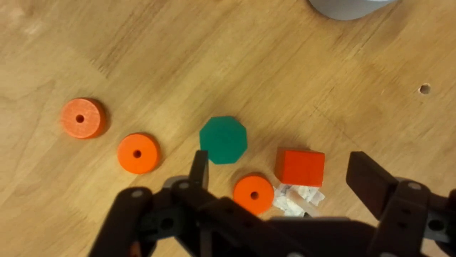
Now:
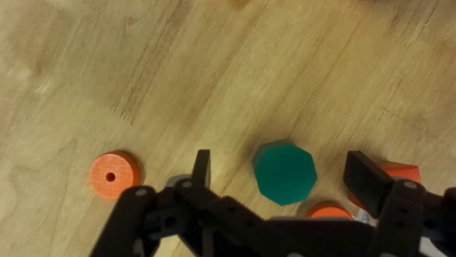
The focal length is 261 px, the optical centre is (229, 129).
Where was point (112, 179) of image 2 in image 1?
[81, 121]
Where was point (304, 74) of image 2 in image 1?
[259, 66]
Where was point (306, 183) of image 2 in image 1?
[237, 149]
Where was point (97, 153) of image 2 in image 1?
[71, 97]
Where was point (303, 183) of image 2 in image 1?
[235, 149]
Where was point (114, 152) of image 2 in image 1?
[87, 98]
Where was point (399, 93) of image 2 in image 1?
[329, 98]
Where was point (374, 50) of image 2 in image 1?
[318, 59]
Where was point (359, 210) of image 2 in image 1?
[280, 184]
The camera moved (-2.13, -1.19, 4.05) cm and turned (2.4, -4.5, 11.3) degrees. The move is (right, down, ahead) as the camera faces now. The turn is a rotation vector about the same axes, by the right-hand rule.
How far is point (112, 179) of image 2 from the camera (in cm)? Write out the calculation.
Same point in image 1: (81, 121)
Lens distortion: small
Corrected for the turn = (81, 121) rotated by (-2.4, 4.5, -11.3) degrees = (109, 158)
Shift in y = 158 - 179 = -21 px
Pixels from centre = 158 - 129 = 29 px
Depth = (focal length · move down - pixels from centre · move ahead) / shift = (261 · (-1.19) - 29 · 4.05) / (-21) = (-310.59 - 117.45) / (-21) = -428.04 / (-21) = 20.4 cm
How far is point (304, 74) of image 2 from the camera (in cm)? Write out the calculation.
Same point in image 1: (259, 66)
Lens distortion: small
Corrected for the turn = (259, 66) rotated by (-2.4, 4.5, -11.3) degrees = (268, 70)
Shift in x = 268 - 304 = -36 px
Pixels from centre = 268 - 229 = 39 px
Depth = (focal length · move right - pixels from centre · move ahead) / shift = (261 · (-2.13) - 39 · 4.05) / (-36) = (-555.93 - 157.95) / (-36) = -713.88 / (-36) = 19.8 cm
